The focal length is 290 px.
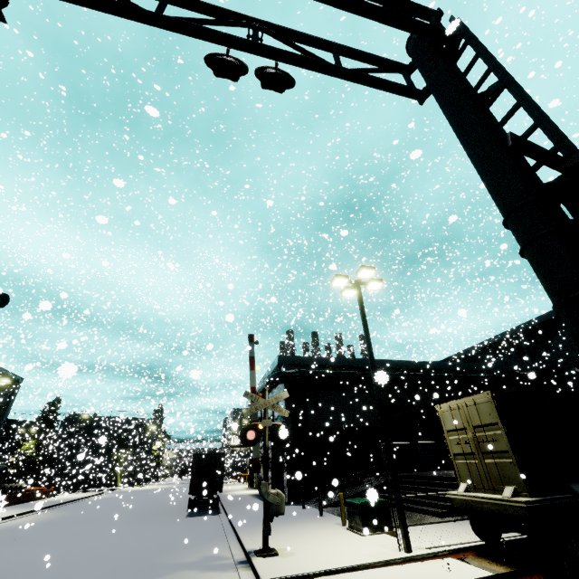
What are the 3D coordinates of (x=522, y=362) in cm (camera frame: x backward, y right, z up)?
(-3531, 2842, -888)

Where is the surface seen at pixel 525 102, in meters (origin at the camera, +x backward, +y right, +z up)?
(-3.59, 2.92, 2.32)

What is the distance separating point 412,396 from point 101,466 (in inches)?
2310

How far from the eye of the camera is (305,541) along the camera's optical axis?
10672 millimetres

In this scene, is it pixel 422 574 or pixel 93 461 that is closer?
pixel 422 574

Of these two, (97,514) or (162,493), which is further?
(162,493)

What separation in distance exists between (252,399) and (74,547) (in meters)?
10.5

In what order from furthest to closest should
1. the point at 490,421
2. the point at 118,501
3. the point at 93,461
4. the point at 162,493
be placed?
1. the point at 93,461
2. the point at 162,493
3. the point at 118,501
4. the point at 490,421

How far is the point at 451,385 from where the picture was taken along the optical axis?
29.0m

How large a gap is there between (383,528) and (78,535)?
15594 mm

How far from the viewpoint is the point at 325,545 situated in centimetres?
997

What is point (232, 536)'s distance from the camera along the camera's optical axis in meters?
12.8

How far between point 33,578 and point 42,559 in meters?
2.79

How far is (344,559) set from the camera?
27.9 feet

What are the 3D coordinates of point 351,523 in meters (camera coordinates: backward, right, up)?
(-11.99, 2.57, -9.69)

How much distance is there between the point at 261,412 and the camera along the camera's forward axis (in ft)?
110

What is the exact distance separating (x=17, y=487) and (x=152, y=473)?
40.5 m

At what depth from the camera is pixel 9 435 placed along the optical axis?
181 ft

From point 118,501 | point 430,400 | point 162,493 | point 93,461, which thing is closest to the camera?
point 430,400

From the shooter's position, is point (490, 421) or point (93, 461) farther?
point (93, 461)

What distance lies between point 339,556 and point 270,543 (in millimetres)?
3137

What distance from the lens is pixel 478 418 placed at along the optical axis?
911 centimetres

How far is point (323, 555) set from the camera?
29.6 ft
